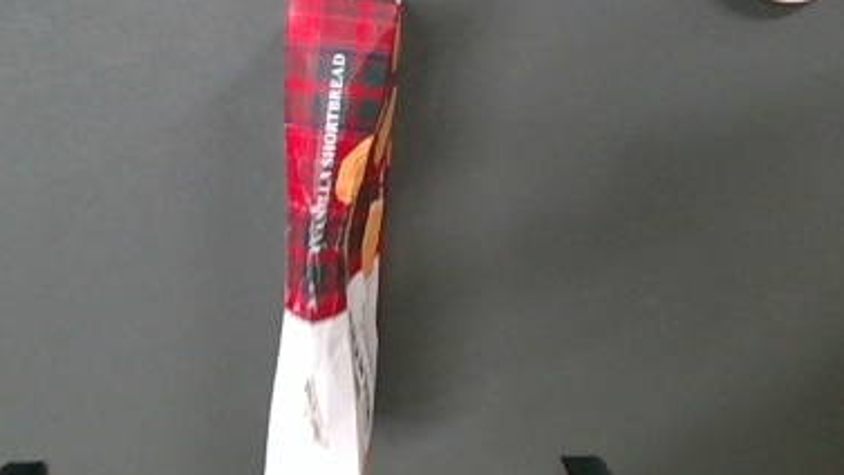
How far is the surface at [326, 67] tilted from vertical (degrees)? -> 82 degrees
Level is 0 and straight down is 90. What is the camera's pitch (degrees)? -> 76 degrees
